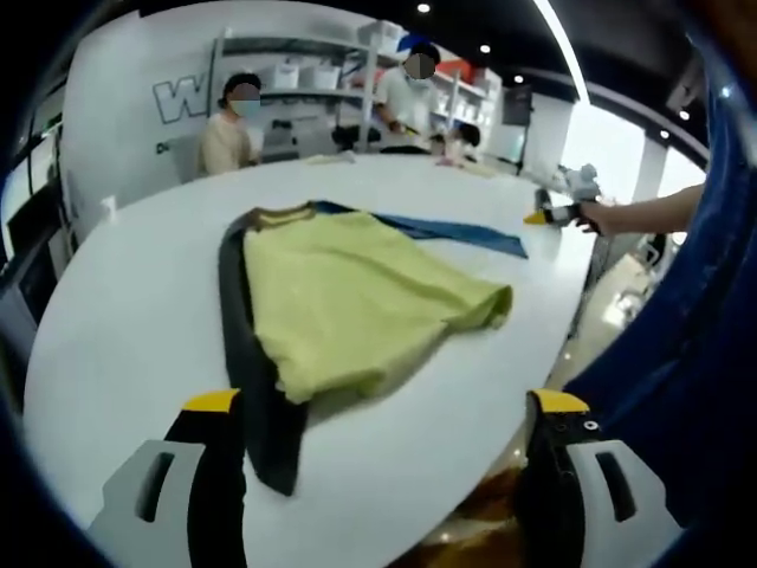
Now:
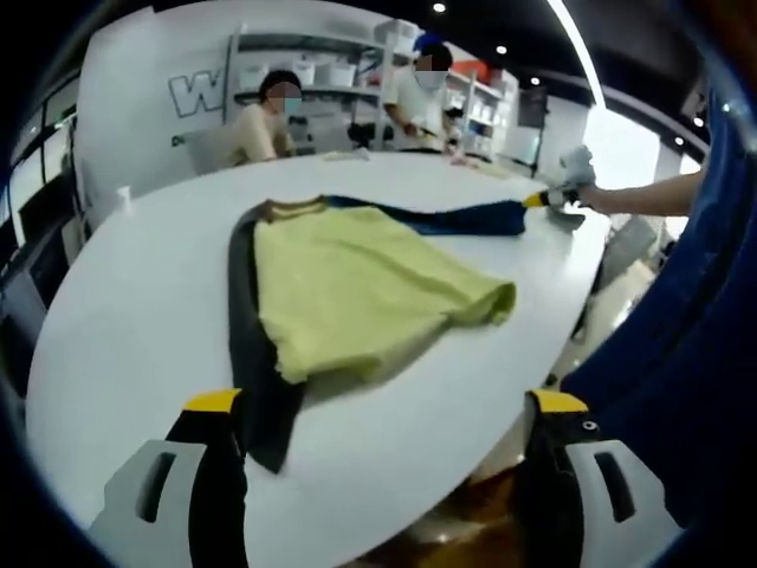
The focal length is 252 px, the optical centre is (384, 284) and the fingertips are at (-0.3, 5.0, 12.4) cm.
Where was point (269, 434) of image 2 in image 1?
[277, 458]
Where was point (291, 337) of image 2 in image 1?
[291, 354]
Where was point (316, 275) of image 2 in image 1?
[310, 284]
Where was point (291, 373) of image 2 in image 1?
[295, 393]
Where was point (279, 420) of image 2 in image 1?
[285, 442]
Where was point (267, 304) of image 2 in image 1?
[263, 318]
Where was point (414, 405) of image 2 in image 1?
[420, 416]
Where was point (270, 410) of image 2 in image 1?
[275, 431]
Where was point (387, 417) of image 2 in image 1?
[394, 430]
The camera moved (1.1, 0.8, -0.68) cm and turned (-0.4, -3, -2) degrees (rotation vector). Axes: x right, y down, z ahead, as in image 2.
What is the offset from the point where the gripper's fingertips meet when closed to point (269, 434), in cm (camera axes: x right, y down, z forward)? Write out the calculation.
Match in image 1: (277, 458)
Lens distortion: too large to triangulate
Depth by eye ≈ 14.5 cm
Right of the camera ≈ -8.3 cm
Down from the camera ≈ 10.9 cm
Offset = (right, down, depth) − fingertips = (-8.3, 10.9, 14.5) − (-0.3, 5.0, 12.4) = (-8.0, 5.9, 2.1) cm
Between the fingers? no
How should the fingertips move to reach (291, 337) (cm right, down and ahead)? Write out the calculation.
Match in image 1: (291, 354)
Lens distortion: too large to triangulate
Depth by eye ≈ 19.4 cm
Right of the camera ≈ -7.6 cm
Down from the camera ≈ 4.4 cm
Offset = (right, down, depth) − fingertips = (-7.6, 4.4, 19.4) − (-0.3, 5.0, 12.4) = (-7.3, -0.6, 7.0) cm
Between the fingers? no
